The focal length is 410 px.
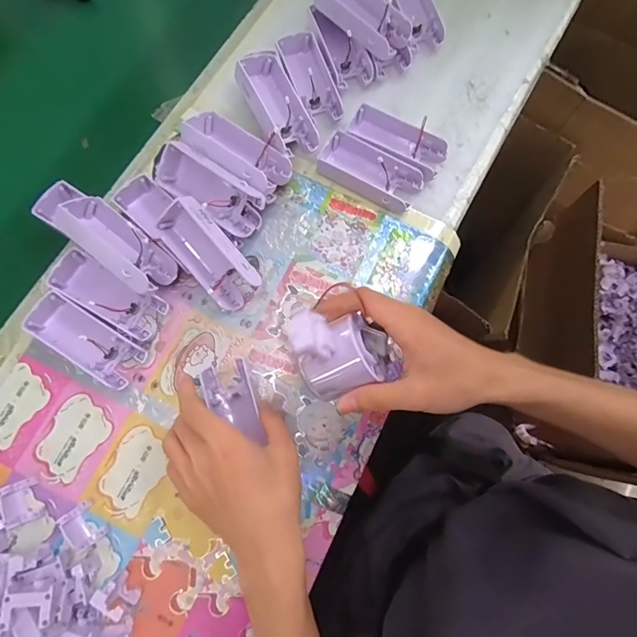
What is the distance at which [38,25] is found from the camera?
1.713 ft

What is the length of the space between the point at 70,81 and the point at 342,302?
0.53 meters

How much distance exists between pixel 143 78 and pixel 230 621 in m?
0.66

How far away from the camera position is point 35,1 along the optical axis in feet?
1.70

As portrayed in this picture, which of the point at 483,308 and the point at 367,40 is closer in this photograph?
the point at 367,40

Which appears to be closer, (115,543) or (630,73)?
(115,543)

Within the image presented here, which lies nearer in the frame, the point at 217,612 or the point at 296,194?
the point at 217,612

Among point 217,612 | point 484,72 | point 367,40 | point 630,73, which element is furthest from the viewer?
point 630,73

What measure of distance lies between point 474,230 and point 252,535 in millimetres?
814

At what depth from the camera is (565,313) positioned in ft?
2.06

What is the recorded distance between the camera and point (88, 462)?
14.44 inches

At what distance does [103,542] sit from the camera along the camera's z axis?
1.160 feet

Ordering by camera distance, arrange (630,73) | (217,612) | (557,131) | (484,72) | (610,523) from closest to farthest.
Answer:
(610,523) < (217,612) < (484,72) < (557,131) < (630,73)

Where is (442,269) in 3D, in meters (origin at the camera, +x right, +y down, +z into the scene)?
(0.135, -0.053, 0.439)

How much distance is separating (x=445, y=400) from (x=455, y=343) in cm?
4.4

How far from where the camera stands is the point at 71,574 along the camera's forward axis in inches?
12.88

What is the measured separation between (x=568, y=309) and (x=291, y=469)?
52.4cm

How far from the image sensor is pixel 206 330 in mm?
401

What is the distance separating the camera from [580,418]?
1.001 ft

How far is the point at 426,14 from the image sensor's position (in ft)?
1.56

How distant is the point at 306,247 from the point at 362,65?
22.5cm

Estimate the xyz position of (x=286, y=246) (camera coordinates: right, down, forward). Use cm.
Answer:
(-3.4, -7.5, 42.4)

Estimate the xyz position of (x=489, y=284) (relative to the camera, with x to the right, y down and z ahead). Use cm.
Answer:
(39.4, -7.9, 93.4)
